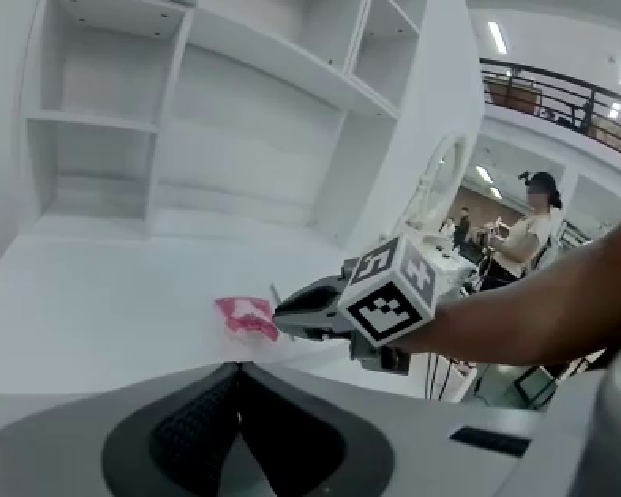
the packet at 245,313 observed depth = 34.7 centimetres.
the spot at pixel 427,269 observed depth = 24.9 centimetres.
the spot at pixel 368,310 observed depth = 22.8 centimetres.
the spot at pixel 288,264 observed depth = 64.5 centimetres.
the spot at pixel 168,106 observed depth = 36.2 centimetres.
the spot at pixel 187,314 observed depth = 33.0 centimetres.
